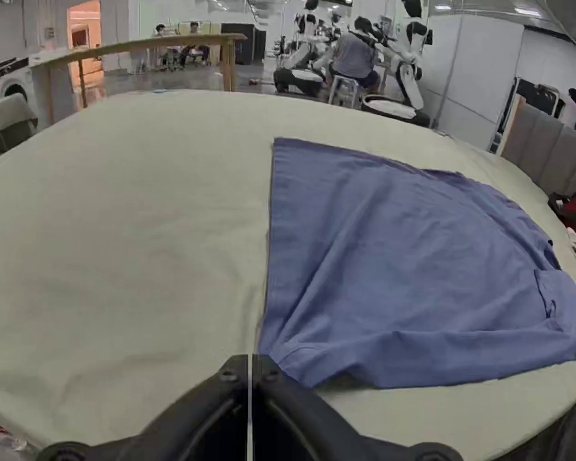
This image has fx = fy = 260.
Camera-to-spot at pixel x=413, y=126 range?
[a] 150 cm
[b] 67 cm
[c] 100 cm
c
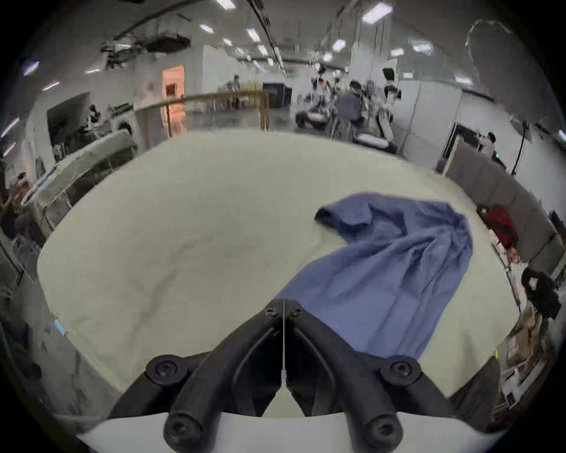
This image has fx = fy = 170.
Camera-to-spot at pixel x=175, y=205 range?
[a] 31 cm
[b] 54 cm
a
